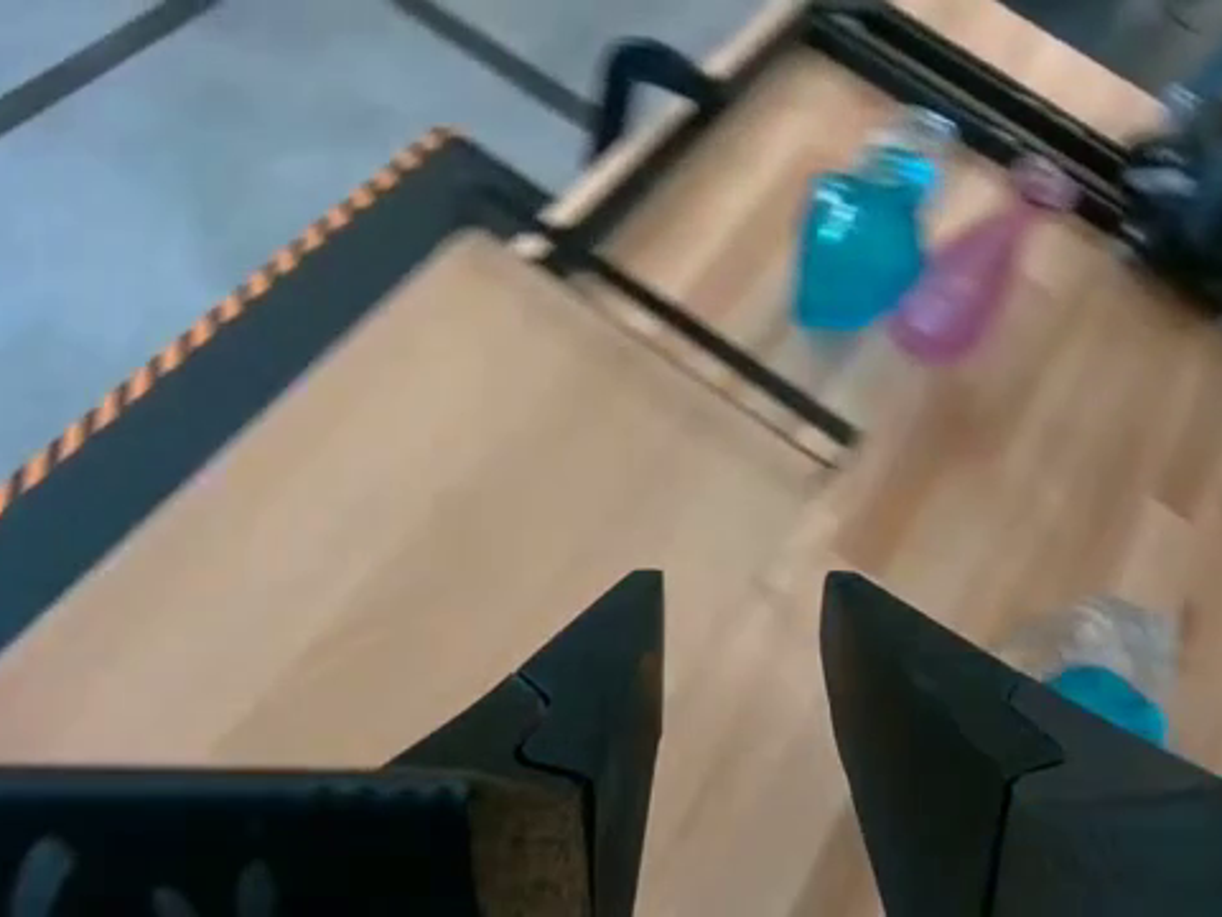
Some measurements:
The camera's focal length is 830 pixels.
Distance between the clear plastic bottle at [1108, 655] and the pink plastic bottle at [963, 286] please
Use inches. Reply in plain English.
About 9.4 inches, straight-line.
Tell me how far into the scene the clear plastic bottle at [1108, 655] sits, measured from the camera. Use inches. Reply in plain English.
17.9 inches or so.
